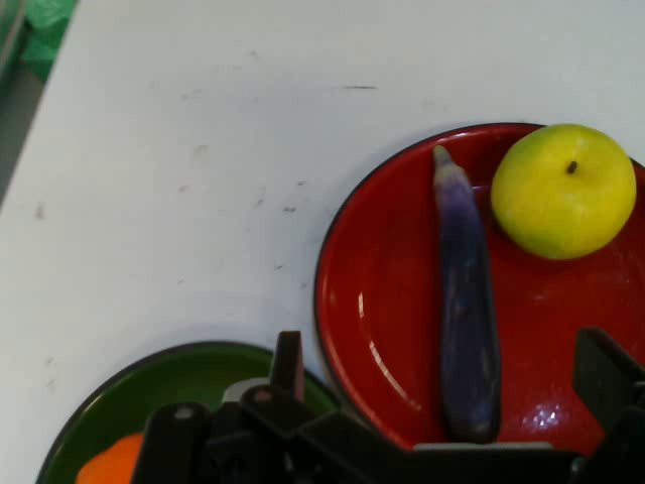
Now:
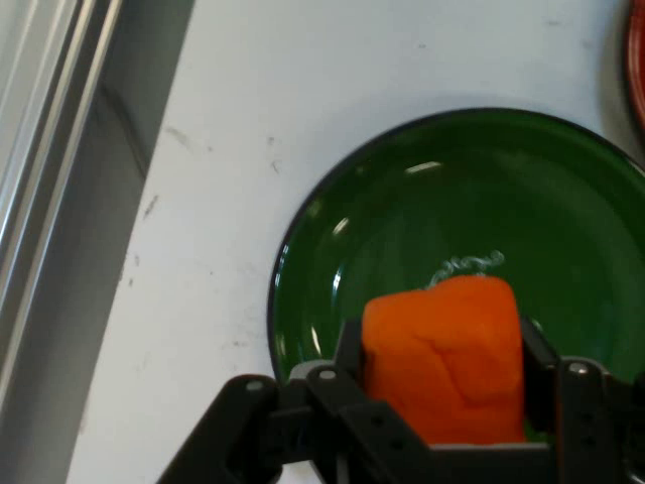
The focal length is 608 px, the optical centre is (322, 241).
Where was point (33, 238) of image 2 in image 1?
out of view
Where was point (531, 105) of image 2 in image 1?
[265, 336]
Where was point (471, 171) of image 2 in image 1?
[213, 396]
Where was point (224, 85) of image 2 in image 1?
[7, 313]
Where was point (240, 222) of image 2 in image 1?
[7, 447]
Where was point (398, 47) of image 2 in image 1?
[163, 283]
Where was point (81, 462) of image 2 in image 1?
out of view
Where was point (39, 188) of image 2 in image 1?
out of view
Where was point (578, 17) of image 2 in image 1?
[301, 265]
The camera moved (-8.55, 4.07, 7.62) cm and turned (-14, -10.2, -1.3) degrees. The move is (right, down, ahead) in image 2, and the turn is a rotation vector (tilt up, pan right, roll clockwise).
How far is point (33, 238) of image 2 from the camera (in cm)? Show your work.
Match in image 1: out of view, so can't triangulate
Depth by eye ≈ 51.6 cm
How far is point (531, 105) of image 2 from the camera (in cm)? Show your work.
Match in image 1: (265, 336)
Lens distortion: small
Corrected for the turn = (265, 336) rotated by (14, 10.2, 1.3) degrees = (374, 186)
Disparity in x = 374 - 531 = -157 px
Pixels from centre = 374 - 322 = 52 px
Depth = (focal length × move right - pixels from centre × move ahead) / disparity = (608 × (-8.55) - 52 × 7.62) / (-157) = (-5198.4 - 396.24) / (-157) = -5594.64 / (-157) = 35.6 cm
